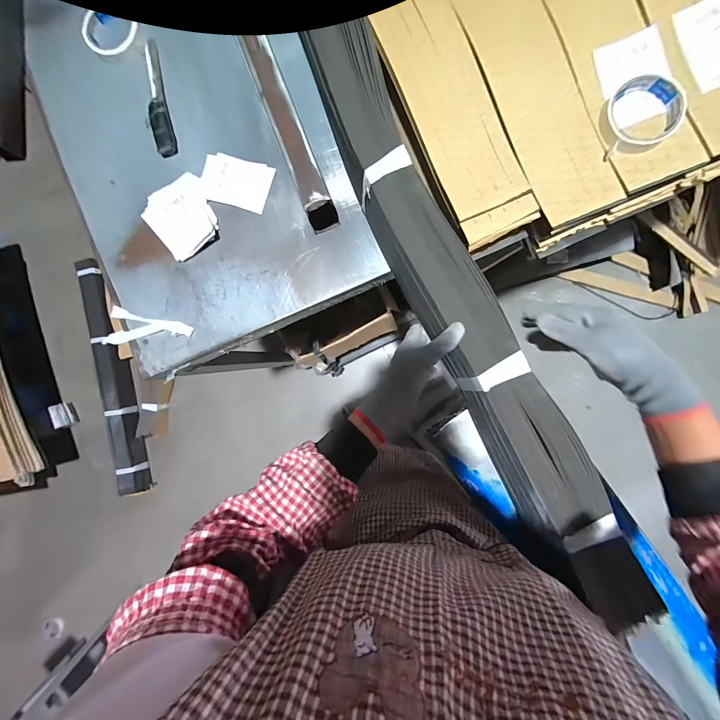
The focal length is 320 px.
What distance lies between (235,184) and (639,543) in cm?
82.6

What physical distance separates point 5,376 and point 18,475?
40.6cm

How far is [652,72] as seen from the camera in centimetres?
38.6

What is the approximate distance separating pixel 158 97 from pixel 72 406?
160.9cm

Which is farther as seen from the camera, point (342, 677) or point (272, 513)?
point (272, 513)

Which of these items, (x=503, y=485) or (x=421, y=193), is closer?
(x=421, y=193)

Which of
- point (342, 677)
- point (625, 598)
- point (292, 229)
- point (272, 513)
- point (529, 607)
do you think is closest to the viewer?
point (342, 677)

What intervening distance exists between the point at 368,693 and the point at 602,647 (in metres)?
0.158

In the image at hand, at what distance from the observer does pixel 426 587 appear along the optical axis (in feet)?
0.734

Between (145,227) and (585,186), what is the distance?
66.0cm

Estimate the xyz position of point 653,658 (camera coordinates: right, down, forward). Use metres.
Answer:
(0.416, 0.424, 0.450)

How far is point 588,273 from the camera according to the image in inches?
47.54

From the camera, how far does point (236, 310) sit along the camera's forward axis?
1.701ft

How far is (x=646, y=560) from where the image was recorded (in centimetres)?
45.9

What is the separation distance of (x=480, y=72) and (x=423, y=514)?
571 millimetres

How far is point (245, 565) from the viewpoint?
0.875ft

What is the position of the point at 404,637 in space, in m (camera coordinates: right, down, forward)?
(0.025, 0.158, 0.181)

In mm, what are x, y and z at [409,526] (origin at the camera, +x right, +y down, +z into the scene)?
(58, 196, 373)

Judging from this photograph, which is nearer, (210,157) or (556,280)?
(210,157)

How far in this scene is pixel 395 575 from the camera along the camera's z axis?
225 millimetres

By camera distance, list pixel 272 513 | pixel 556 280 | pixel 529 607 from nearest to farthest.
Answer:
1. pixel 529 607
2. pixel 272 513
3. pixel 556 280

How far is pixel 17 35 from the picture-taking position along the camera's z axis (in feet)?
1.782

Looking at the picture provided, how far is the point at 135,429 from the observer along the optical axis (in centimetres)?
143.4
